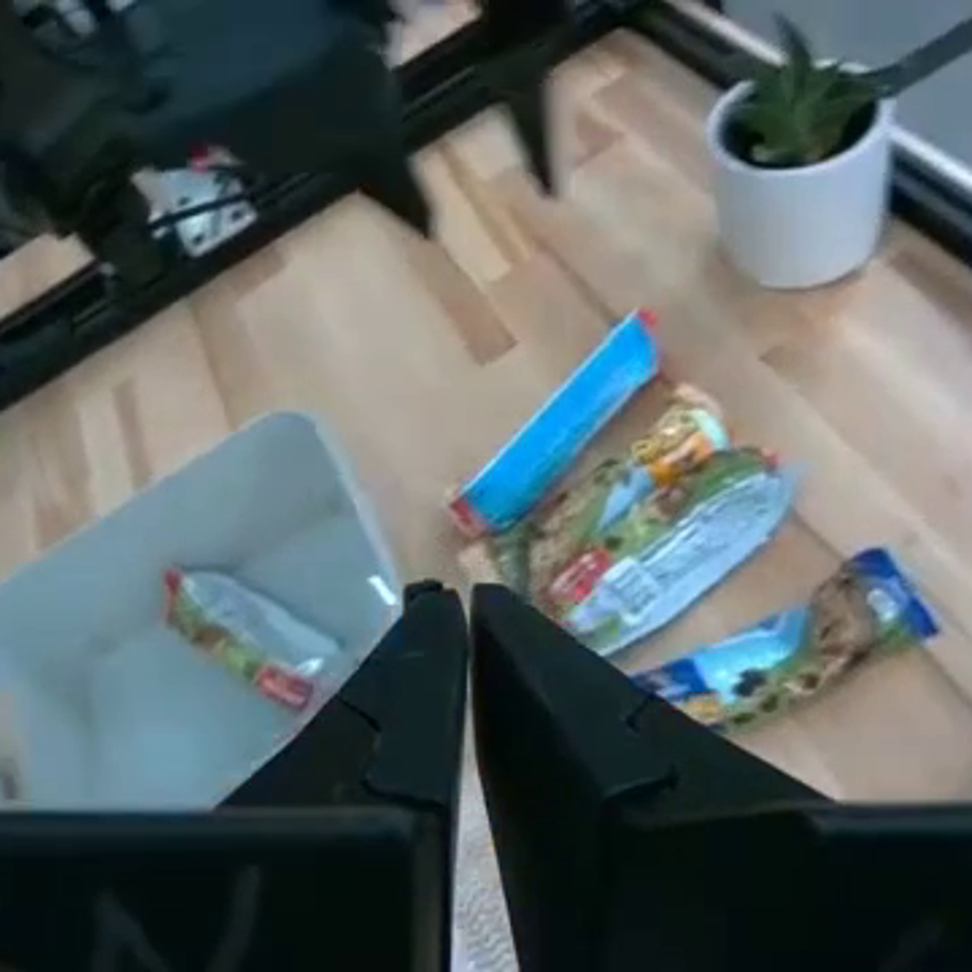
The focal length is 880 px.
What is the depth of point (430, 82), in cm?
61.4
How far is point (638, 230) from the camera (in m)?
0.484
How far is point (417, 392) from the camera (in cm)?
48.4
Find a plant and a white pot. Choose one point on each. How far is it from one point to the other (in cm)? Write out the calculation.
Plant: pixel (800, 120), depth ≈ 37.6 cm
White pot: pixel (800, 214), depth ≈ 38.6 cm
Difference across the image ≈ 3.8 cm
Depth difference = 38.6 − 37.6 = 1.0 cm
Straight-line distance = √(difference across the image² + depth difference²) = √(3.8² + 1.0²) = 3.9 cm
